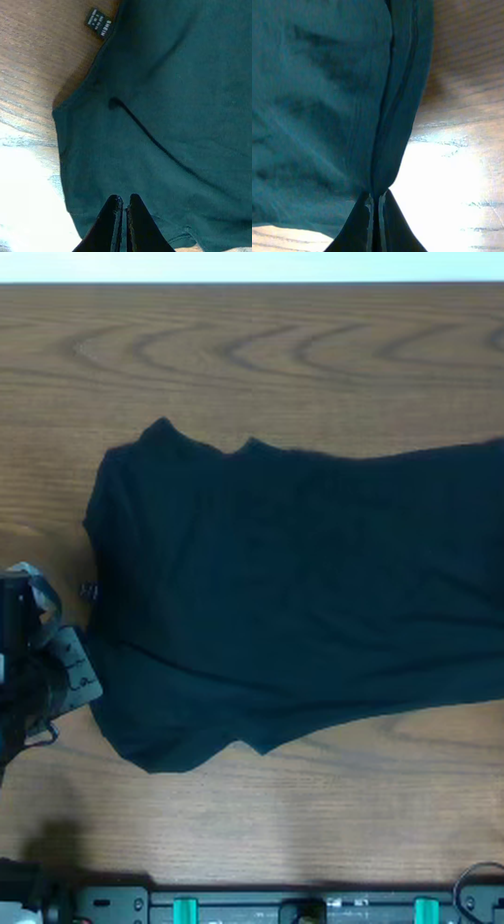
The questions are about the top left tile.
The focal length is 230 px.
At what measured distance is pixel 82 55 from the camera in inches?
7.81

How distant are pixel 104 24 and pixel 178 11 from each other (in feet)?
0.258

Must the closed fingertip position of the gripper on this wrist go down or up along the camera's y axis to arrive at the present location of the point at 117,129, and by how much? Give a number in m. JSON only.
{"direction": "up", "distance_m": 0.031}

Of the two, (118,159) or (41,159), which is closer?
(41,159)

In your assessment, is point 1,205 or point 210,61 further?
point 210,61

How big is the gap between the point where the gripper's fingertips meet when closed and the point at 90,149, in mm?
117

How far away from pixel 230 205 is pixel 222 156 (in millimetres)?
64

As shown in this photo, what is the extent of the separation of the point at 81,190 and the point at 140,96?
10.4cm

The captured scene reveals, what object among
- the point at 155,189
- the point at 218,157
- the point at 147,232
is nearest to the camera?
the point at 147,232

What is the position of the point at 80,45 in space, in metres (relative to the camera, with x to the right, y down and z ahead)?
(-0.040, -0.070, 0.197)

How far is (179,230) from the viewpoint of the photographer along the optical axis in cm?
25.1

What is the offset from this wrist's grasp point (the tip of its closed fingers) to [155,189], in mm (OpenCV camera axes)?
(33, 31, 139)

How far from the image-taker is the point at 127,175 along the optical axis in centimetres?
22.3

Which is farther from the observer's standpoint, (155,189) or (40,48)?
(155,189)

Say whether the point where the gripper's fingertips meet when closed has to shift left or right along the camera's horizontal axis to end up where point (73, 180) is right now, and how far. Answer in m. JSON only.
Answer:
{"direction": "left", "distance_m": 0.044}

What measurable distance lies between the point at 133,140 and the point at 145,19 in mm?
115

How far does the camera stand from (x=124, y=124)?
0.217m

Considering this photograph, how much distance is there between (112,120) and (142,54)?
0.228 feet

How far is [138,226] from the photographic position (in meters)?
0.066

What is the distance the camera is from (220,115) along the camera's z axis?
0.836 ft

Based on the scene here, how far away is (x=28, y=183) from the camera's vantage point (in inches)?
7.55

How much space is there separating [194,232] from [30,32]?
0.854ft

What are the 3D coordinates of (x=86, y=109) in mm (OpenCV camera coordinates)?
(-36, -15, 203)

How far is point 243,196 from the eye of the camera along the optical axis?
0.907 feet

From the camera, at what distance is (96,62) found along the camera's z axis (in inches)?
7.98

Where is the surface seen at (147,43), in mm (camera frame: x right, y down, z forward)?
(21, -79, 218)

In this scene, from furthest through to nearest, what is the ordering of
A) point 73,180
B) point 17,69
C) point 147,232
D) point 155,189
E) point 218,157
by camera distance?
point 218,157 → point 155,189 → point 73,180 → point 17,69 → point 147,232
